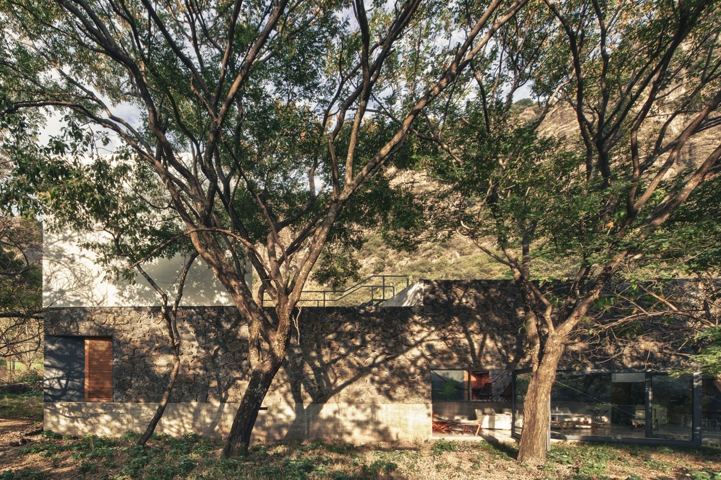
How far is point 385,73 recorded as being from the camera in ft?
34.6

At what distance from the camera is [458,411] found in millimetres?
13898

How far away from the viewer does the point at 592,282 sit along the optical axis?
9.06 meters

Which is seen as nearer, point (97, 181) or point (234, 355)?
point (97, 181)

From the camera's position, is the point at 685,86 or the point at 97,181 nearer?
the point at 97,181

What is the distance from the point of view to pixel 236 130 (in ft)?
30.1

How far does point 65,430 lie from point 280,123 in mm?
9486

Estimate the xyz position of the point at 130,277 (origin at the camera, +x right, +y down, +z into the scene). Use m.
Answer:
(-4.70, 0.77, 9.04)

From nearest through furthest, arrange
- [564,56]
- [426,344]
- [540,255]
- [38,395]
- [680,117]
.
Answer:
1. [540,255]
2. [564,56]
3. [426,344]
4. [38,395]
5. [680,117]

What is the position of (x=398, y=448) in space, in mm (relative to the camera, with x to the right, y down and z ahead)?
(892, 4890, 10359)

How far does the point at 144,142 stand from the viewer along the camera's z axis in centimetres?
921

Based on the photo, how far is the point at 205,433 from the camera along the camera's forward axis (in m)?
11.1

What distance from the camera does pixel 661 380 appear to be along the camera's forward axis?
1099cm

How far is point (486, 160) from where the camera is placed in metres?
8.58

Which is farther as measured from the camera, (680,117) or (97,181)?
(680,117)

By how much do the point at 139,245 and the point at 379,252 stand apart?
113 ft

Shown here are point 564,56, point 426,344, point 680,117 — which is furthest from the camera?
point 680,117

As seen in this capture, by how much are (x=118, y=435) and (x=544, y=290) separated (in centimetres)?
1125

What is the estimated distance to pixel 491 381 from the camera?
52.7ft

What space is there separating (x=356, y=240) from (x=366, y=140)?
3211 millimetres

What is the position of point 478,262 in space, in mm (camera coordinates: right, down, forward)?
(9564, 1826, 35781)

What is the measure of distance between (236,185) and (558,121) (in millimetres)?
40718

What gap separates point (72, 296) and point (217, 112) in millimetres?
6830
